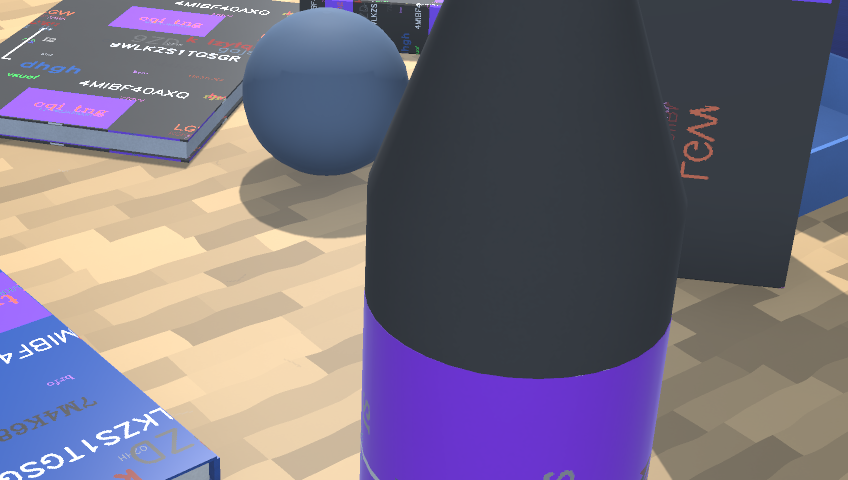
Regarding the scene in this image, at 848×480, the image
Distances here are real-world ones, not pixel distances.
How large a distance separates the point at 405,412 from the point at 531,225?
1.90 inches

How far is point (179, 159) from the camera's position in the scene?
578 mm

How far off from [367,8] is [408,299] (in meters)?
0.47

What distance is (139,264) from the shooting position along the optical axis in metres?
0.50

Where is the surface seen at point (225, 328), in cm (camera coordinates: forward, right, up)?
(46.4, -6.8, -3.0)

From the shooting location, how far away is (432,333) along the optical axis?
242 millimetres

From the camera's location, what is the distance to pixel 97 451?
0.39 metres

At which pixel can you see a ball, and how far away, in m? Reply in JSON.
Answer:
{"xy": [323, 90], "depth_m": 0.529}

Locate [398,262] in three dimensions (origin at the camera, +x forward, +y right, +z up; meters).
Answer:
(0.242, -0.005, -0.004)

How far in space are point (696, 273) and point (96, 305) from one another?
0.22m

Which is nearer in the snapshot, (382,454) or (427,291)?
(427,291)

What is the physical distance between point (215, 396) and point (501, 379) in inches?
8.11

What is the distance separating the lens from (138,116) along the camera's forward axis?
0.59 meters

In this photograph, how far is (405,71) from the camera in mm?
556

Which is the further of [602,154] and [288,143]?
[288,143]

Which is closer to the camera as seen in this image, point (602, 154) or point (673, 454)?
point (602, 154)

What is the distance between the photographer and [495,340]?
0.777 ft

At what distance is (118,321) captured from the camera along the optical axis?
46.5 centimetres
